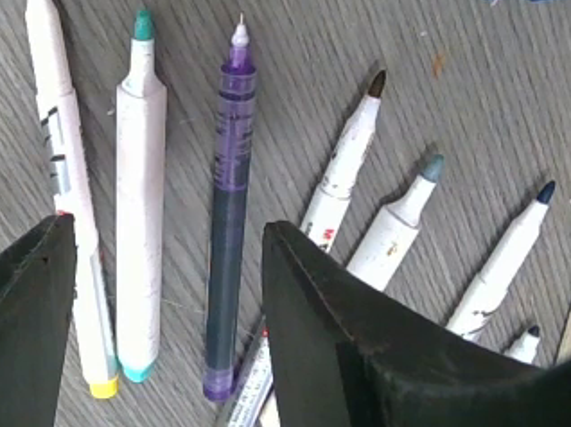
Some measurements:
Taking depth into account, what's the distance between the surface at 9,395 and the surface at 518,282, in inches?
Somewhere around 7.3 in.
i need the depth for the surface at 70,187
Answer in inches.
Estimated at 7.1 in.
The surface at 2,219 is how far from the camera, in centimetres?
19.0 cm, roughly.
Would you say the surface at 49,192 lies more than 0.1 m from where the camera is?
yes
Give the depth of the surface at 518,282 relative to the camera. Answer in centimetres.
I'd say 23.8 cm.
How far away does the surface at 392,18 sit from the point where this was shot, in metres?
It's 0.184 m away.
